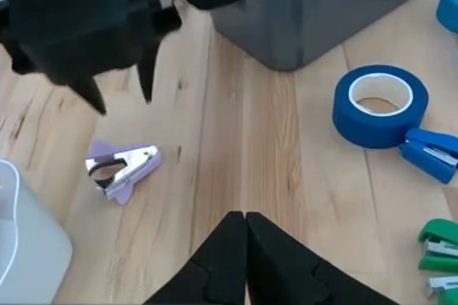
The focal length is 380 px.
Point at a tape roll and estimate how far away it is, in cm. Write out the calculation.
Location: (375, 129)
Edge pixels: (334, 106), (426, 106)
Size in pixels = 426 - 334 = 92 px
Real size: about 6.0 cm
Depth = focal length * real size / size in pixels = 380 * 6.0 / 92 = 24.8 cm
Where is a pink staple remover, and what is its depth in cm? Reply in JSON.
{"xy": [120, 167], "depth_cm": 29.0}
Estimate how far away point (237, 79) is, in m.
0.34
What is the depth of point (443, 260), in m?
0.21
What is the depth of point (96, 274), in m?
0.26
